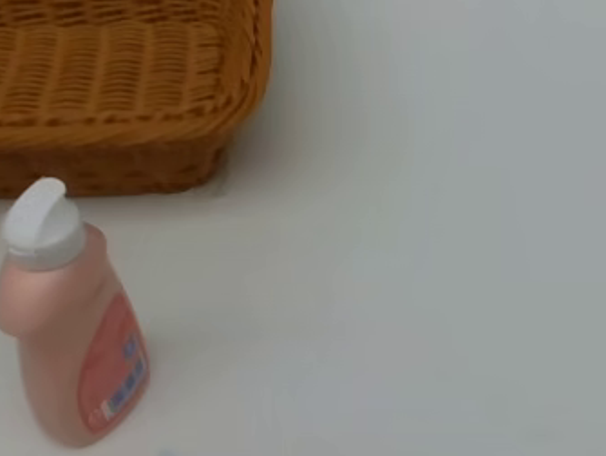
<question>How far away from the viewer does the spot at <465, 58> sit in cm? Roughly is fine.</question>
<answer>Approximately 63 cm</answer>
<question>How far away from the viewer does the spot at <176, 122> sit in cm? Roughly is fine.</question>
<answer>Approximately 51 cm</answer>
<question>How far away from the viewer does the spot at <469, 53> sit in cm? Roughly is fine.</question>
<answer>Approximately 63 cm</answer>
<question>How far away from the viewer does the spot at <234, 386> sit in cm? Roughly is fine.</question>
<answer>Approximately 47 cm</answer>
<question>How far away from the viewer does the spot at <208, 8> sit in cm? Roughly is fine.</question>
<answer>Approximately 66 cm</answer>
